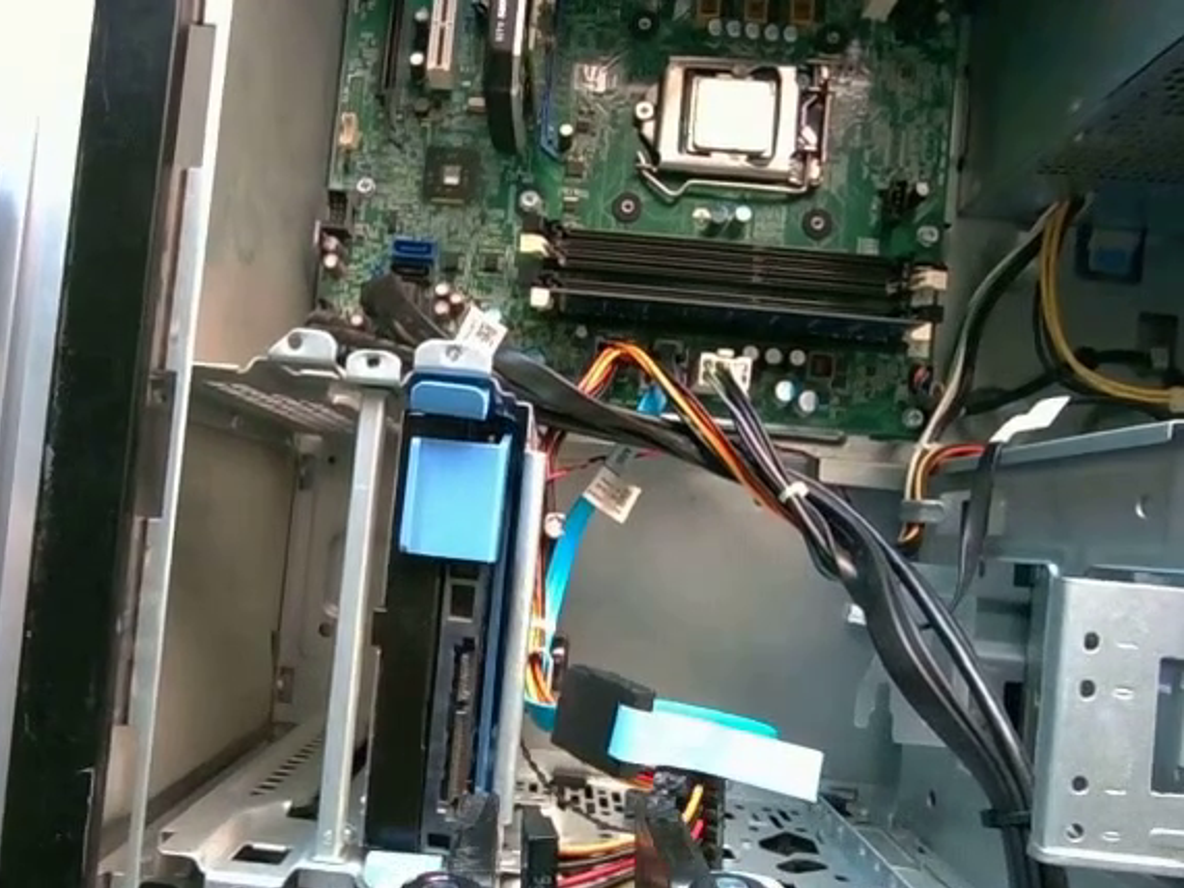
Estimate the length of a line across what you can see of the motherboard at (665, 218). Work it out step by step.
True size ≈ 24.4 cm
Edge pixels: (328, 218), (948, 218)
Size in the image = 948 - 328 = 620 px
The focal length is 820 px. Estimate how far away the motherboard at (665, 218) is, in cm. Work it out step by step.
Depth = focal length × true size / size in the image = 820 × 24.4 / 620 = 32.3 cm
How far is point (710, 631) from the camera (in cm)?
33.7
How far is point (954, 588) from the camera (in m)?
0.27
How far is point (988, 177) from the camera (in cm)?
30.8
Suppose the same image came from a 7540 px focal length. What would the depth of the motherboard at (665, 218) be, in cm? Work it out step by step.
Depth = focal length × true size / size in the image = 7540 × 24.4 / 620 = 296.7 cm
